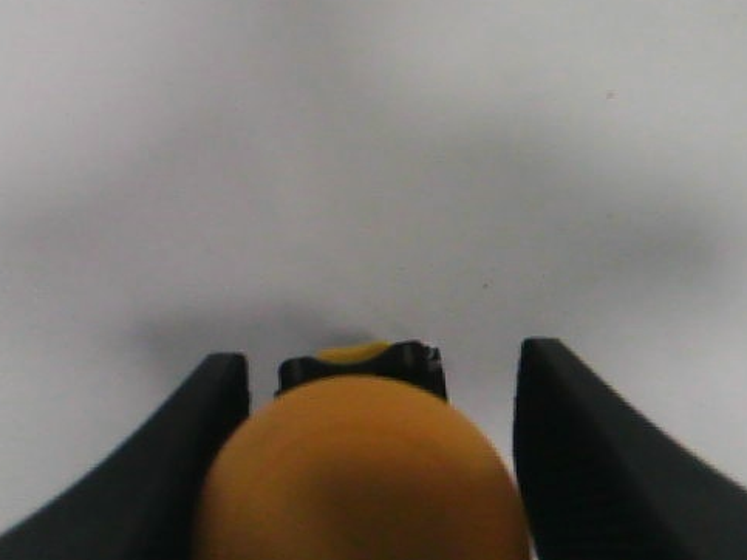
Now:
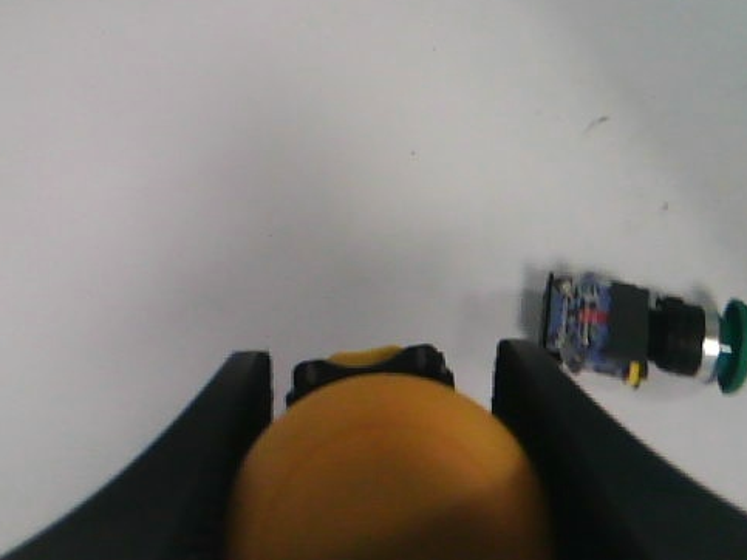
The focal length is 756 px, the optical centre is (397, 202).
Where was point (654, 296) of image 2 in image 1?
out of view
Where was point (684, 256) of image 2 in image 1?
out of view
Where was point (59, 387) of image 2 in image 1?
out of view
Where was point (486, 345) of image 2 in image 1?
out of view
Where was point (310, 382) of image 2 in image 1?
on the gripper
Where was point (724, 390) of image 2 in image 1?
out of view
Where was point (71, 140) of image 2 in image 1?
out of view
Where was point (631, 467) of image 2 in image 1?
on the gripper
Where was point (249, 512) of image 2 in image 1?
on the gripper
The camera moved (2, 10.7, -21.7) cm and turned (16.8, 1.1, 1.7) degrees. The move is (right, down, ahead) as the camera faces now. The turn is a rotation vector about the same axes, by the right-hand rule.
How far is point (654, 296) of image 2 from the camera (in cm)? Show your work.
Same point in image 1: out of view, so can't triangulate
Estimated depth ≈ 32.8 cm
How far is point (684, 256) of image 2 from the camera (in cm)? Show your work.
Same point in image 1: out of view, so can't triangulate
Estimated depth ≈ 33.5 cm
